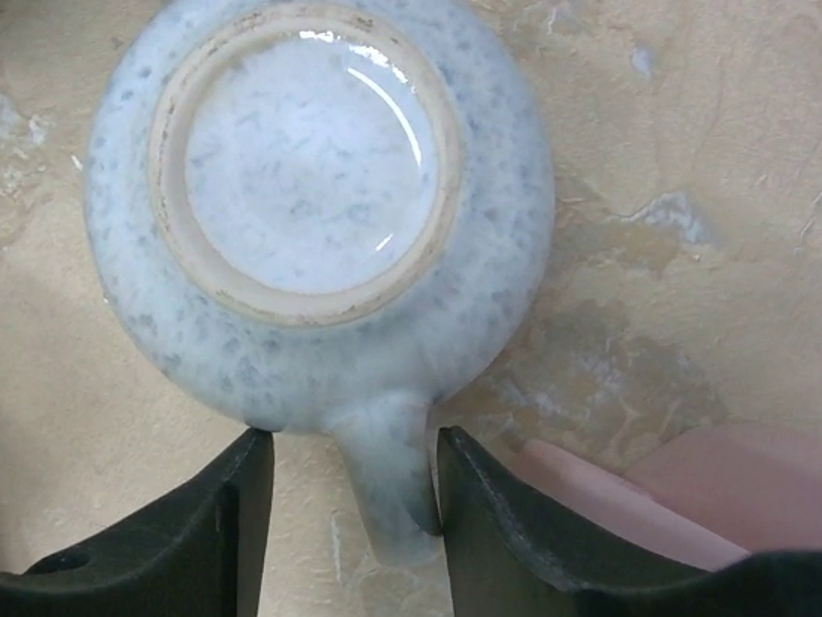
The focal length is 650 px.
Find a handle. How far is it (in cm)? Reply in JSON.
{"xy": [383, 428], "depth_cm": 12.1}
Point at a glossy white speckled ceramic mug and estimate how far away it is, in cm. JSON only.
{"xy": [320, 198], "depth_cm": 10.7}
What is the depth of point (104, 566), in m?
0.070
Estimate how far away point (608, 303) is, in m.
0.191
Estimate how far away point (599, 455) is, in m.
0.193
